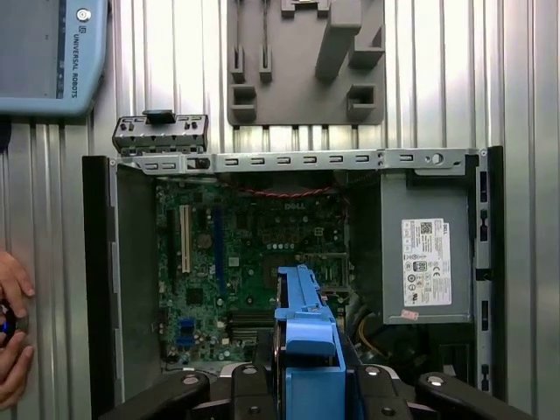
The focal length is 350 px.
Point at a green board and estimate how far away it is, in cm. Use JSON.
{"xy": [226, 240], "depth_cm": 44.8}
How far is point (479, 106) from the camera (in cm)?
45.8
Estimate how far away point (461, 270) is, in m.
0.305
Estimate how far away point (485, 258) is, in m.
0.296
